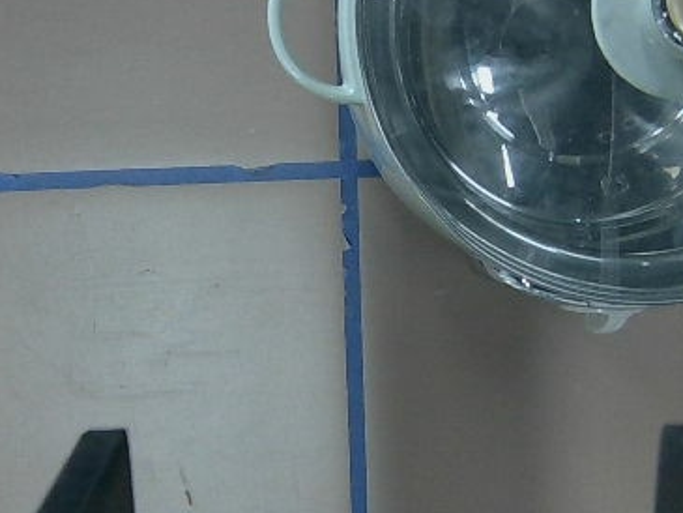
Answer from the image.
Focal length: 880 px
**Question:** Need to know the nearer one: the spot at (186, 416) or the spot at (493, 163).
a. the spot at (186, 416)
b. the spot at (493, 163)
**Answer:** b

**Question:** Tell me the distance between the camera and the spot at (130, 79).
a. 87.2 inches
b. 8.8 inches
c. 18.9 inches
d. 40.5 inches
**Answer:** c

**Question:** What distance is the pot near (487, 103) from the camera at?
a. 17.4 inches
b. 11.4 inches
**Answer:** a

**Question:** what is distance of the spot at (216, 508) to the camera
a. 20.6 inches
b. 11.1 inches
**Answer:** a

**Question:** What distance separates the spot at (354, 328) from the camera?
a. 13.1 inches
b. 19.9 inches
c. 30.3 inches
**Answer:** b

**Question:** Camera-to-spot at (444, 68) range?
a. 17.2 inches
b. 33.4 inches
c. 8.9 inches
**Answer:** a

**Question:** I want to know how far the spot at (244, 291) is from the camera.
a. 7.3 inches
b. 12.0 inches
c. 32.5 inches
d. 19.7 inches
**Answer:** d

